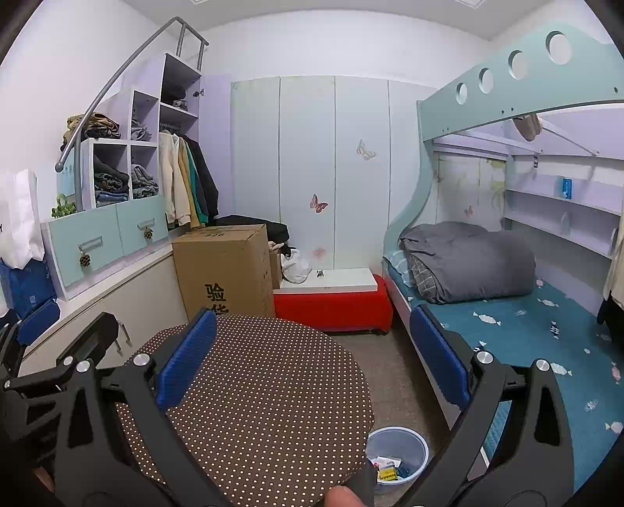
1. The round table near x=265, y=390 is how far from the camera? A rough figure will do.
Roughly 0.4 m
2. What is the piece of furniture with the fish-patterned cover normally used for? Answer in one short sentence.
It is a bed, used for sleeping on.
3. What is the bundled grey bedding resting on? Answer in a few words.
On the bed
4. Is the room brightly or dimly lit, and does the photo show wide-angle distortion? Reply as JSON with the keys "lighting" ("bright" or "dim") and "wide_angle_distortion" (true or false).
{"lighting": "bright", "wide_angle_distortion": true}
